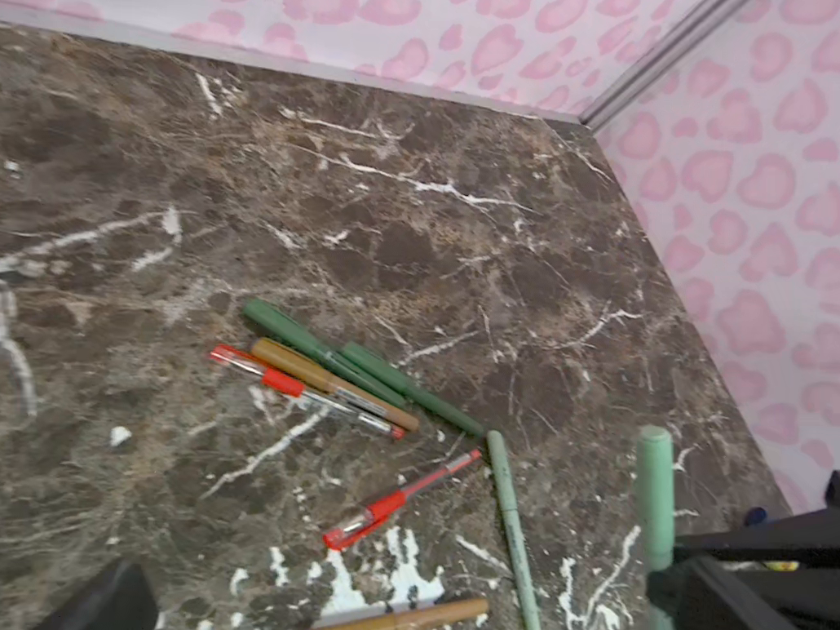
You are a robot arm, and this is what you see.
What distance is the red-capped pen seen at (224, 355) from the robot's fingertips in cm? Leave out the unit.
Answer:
29.0
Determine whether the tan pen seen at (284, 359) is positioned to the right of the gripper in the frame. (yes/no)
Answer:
No
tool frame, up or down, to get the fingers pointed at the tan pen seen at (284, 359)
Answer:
down
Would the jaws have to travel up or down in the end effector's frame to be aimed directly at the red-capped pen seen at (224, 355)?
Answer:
down
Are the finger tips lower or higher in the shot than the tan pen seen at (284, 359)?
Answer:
Lower
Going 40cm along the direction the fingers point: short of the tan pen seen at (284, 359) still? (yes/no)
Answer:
No
